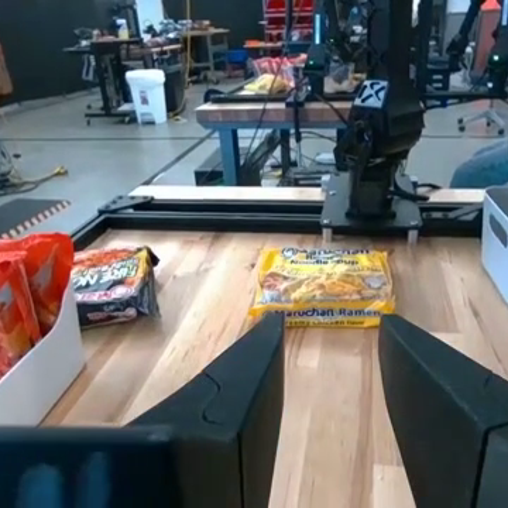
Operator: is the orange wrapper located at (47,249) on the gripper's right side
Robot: No
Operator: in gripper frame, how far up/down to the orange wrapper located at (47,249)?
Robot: You'd move 5cm down.
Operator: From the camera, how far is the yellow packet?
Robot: I'd estimate 42cm.
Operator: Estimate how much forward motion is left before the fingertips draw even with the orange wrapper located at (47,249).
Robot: Around 21cm forward.
